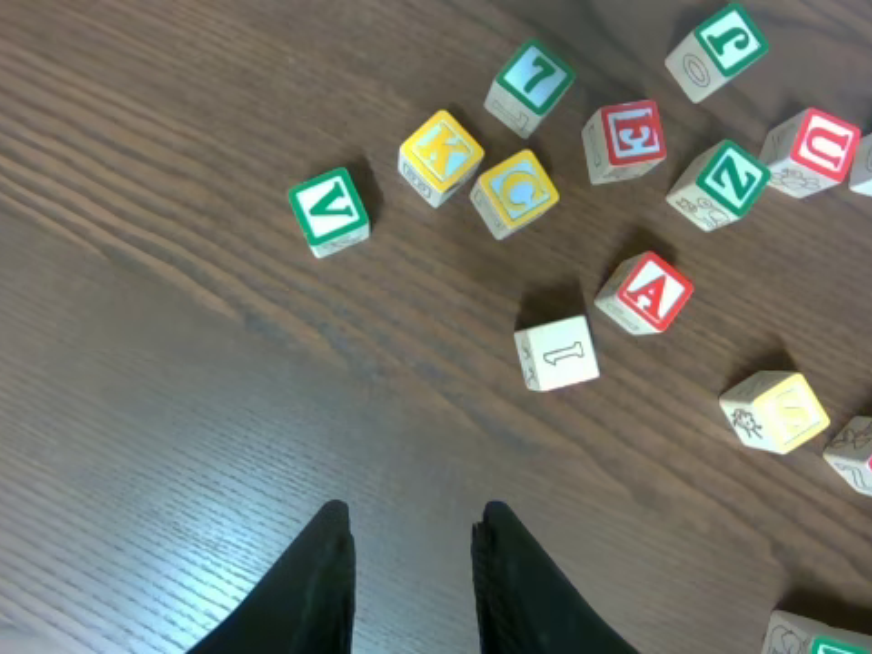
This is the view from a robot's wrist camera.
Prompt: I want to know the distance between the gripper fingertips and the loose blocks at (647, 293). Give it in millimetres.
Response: 224 mm

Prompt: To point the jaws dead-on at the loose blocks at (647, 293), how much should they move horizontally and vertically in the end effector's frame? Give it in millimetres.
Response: right by 114 mm, down by 37 mm

